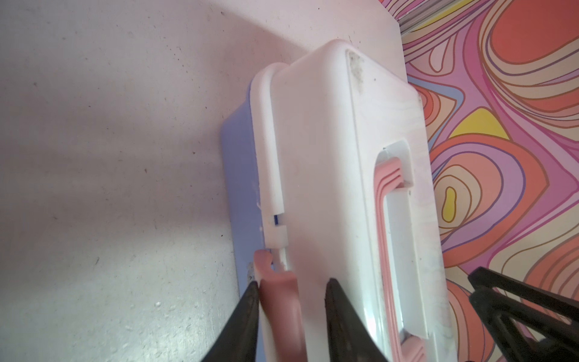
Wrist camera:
Ranking the pink latch seen at <279, 294> and the spot at pixel <61, 110> by depth, the farther comes out as the spot at pixel <61, 110>.
The 3D distance between the pink latch seen at <279, 294> and the spot at pixel <160, 314> comes to eleven centimetres.
The distance between the lens and the spot at pixel <527, 92> is forty-six centimetres.
Straight-line distance, the spot at pixel <527, 92> to the spot at pixel <465, 119>: twelve centimetres.
The distance separating the spot at pixel <61, 110> and the spot at pixel <64, 264> is roughly eight centimetres.
